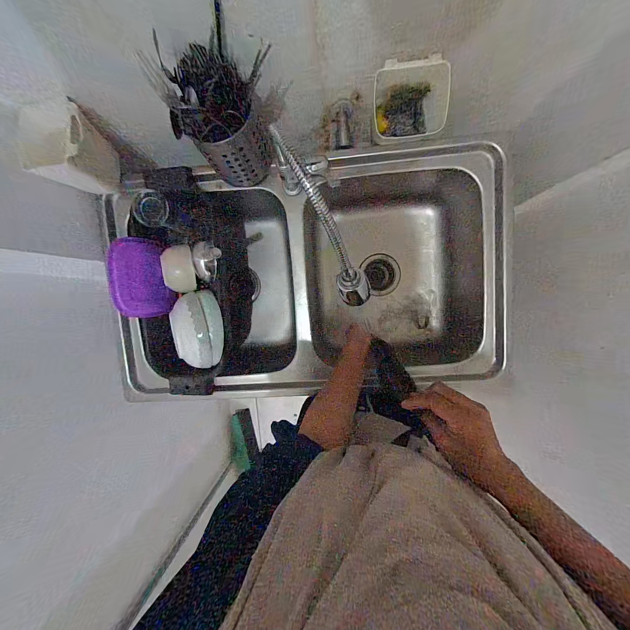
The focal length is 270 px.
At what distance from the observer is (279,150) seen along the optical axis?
51.2 cm

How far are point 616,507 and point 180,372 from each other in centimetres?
79.1

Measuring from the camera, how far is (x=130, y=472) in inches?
18.58

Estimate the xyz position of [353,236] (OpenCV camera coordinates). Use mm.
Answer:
(101, -207, 702)

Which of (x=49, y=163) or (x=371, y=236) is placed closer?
(x=49, y=163)

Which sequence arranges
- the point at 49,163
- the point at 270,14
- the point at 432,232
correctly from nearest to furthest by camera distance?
1. the point at 270,14
2. the point at 49,163
3. the point at 432,232

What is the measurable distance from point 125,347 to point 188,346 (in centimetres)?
18.5

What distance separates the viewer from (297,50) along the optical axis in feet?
1.434

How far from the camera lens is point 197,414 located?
1.891 ft

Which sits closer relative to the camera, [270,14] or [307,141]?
[270,14]

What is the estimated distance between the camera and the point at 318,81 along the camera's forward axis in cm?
47.0

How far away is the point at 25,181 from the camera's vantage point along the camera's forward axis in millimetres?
428

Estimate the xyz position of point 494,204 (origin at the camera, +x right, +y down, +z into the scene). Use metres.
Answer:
(0.355, -0.218, 0.527)

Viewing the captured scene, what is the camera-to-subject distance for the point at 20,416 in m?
0.389

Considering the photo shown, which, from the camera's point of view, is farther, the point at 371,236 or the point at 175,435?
the point at 371,236

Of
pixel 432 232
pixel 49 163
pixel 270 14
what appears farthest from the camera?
pixel 432 232

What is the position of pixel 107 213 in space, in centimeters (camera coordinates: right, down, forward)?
(-45.3, -22.1, 58.4)

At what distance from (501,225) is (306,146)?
1.364 feet

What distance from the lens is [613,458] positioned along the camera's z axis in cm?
40.5

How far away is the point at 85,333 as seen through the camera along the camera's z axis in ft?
1.760

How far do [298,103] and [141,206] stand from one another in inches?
13.64

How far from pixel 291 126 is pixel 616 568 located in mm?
727

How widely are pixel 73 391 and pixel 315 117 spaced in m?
0.708
